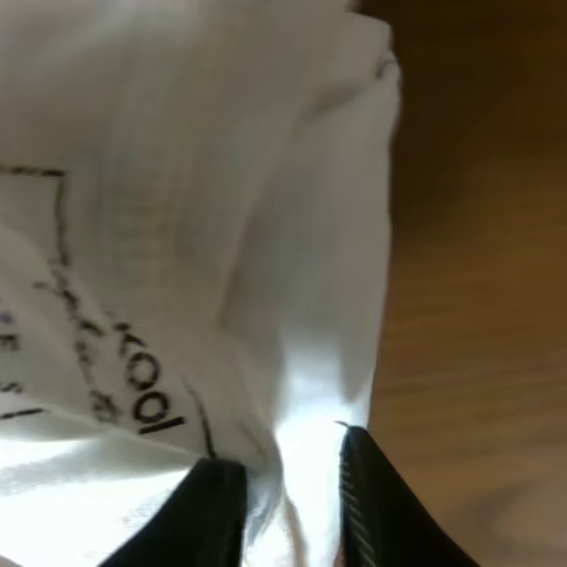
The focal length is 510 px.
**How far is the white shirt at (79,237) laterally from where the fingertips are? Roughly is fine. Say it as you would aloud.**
left: four centimetres

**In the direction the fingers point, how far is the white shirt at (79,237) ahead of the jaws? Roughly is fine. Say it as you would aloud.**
three centimetres

